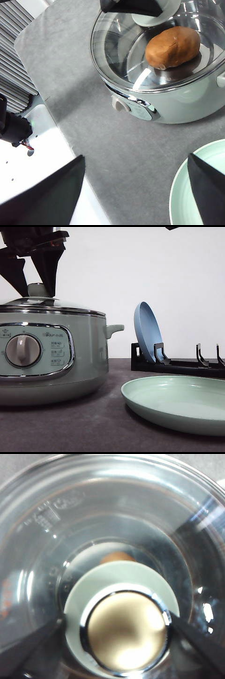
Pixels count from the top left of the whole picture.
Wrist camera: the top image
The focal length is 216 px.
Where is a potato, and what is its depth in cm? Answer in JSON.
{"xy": [172, 47], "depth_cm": 34.3}
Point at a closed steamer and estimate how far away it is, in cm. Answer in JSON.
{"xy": [179, 91], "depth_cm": 27.9}
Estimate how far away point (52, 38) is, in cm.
64.7
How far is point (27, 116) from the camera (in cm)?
55.3
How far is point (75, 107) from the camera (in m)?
0.505
